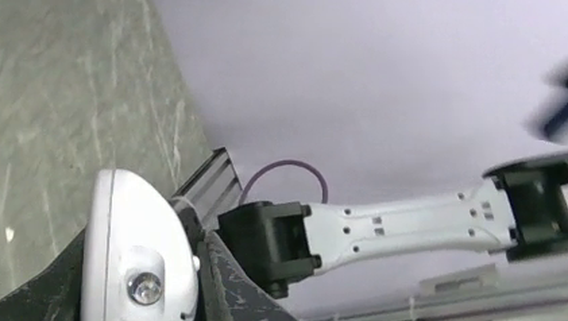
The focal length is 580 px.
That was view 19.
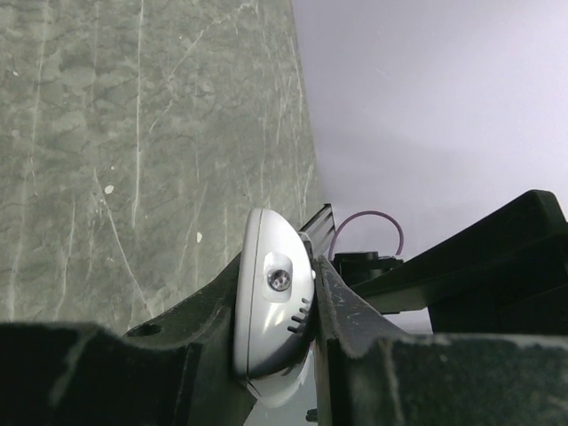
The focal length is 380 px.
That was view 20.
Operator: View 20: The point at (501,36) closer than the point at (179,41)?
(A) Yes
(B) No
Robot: B
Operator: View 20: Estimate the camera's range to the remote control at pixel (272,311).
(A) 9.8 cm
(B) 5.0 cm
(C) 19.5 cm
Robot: A
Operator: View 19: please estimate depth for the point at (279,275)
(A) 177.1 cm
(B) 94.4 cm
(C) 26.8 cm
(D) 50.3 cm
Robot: D
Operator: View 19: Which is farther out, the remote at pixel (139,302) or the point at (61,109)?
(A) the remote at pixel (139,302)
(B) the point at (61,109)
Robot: B
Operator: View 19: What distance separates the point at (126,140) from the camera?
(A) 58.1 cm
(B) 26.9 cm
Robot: A
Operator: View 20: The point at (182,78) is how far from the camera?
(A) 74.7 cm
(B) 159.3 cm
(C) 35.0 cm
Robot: C
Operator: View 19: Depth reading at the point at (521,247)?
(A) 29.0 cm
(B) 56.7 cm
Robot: B
